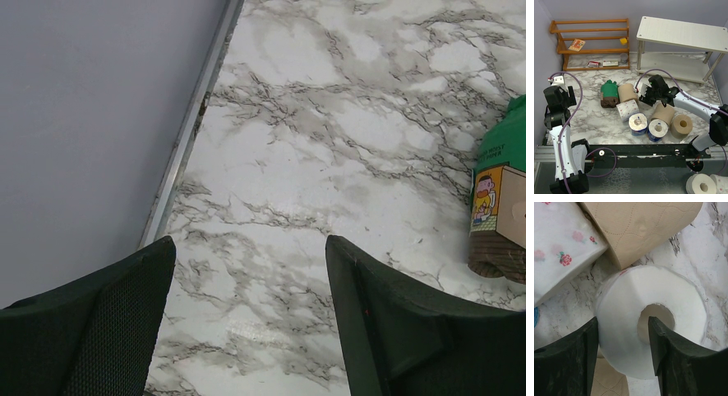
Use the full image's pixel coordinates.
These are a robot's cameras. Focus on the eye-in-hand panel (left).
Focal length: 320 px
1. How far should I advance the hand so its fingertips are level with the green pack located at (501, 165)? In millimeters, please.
115 mm
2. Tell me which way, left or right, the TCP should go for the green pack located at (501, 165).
right
